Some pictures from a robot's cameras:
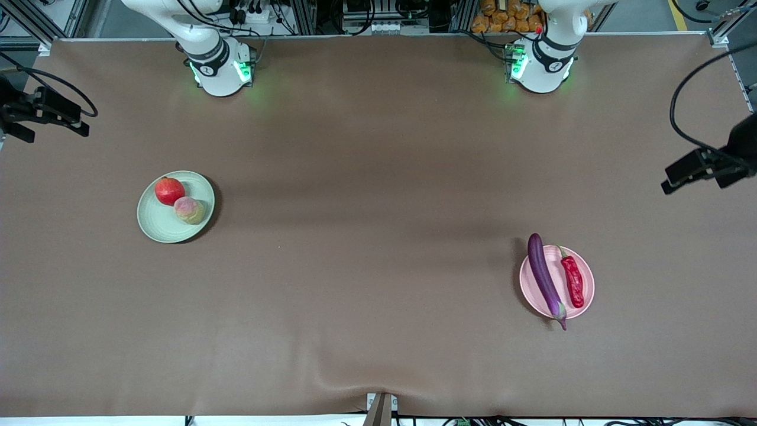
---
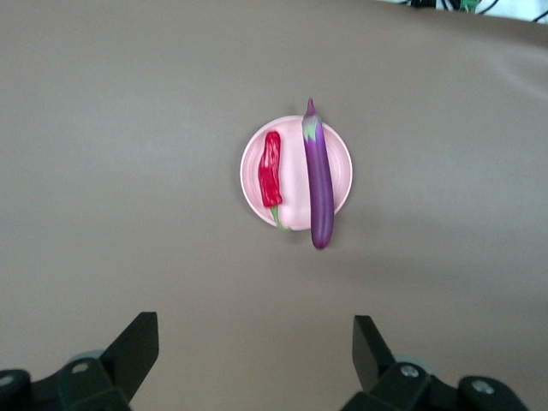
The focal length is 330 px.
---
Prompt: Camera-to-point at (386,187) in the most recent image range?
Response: ~61.6 cm

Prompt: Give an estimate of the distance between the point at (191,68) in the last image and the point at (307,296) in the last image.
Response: ~47.2 cm

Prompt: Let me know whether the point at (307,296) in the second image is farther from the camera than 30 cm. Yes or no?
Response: yes

